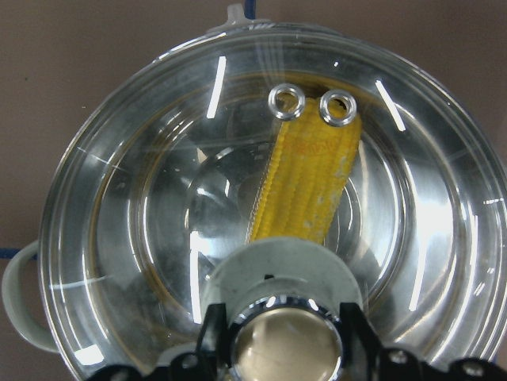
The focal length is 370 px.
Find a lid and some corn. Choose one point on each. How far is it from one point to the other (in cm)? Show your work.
Lid: pixel (157, 184), depth ≈ 24.2 cm
Corn: pixel (314, 152), depth ≈ 21.9 cm
Offset in the image plane ≈ 10.1 cm
Depth offset = 24.2 − 21.9 = 2.3 cm
Distance = √(offset in the image plane² + depth offset²) = √(10.1² + 2.3²) = 10.4 cm
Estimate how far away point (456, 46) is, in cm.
29.4
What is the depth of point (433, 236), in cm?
22.8
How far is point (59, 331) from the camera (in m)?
0.187
